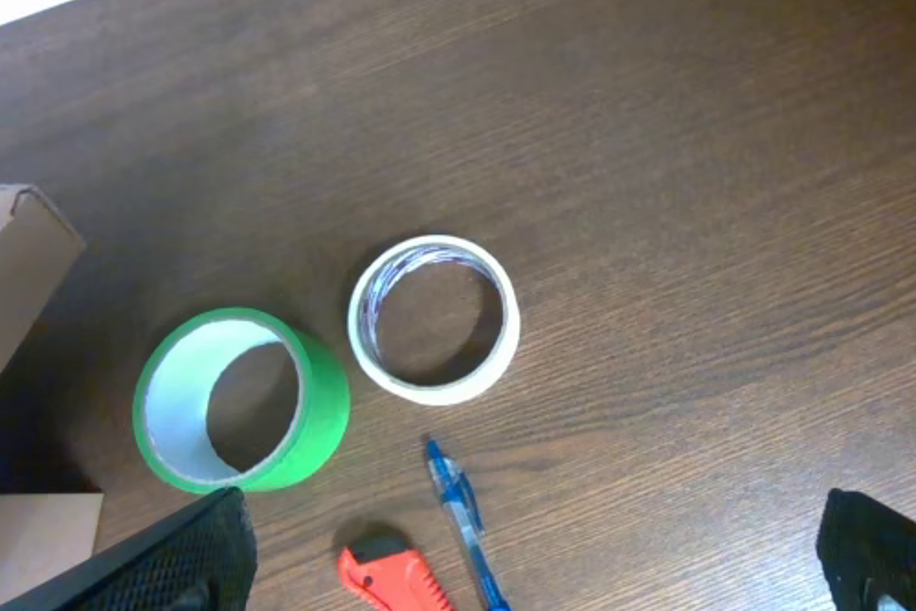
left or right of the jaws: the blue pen left
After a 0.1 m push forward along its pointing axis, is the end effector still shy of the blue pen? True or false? true
